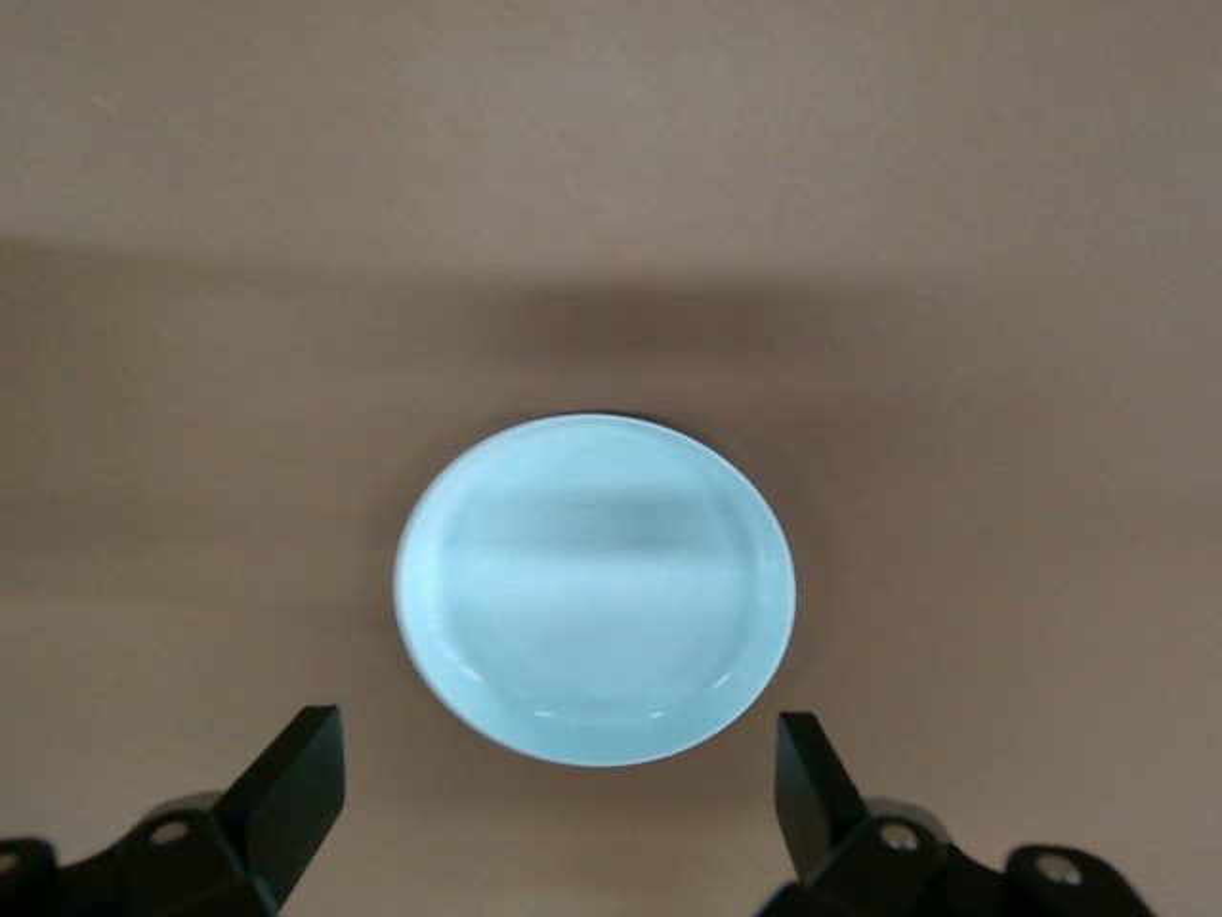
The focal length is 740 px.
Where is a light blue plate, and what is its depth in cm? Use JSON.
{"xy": [596, 572], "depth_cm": 34.3}
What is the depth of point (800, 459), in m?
0.33
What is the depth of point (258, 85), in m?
0.29
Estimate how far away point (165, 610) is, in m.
0.36
